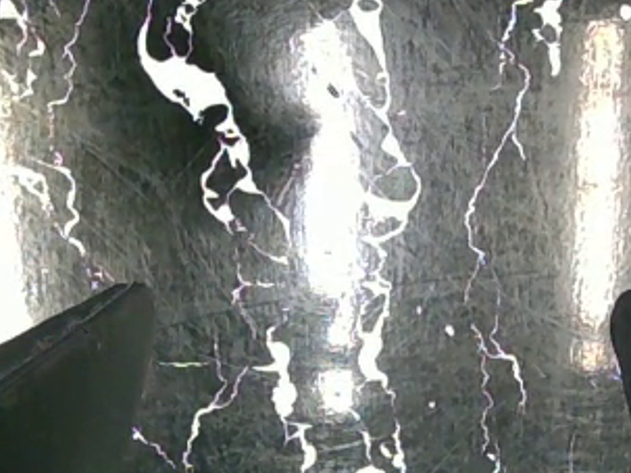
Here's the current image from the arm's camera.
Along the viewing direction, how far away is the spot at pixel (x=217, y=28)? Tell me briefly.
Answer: Roughly 10.1 inches.
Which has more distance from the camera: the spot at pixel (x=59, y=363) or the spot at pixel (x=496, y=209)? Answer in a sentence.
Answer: The spot at pixel (x=496, y=209) is the farther one.
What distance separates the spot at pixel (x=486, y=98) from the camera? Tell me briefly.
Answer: 11.0 inches from the camera.
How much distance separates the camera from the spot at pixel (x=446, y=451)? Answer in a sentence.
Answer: I'd estimate 12.3 inches.
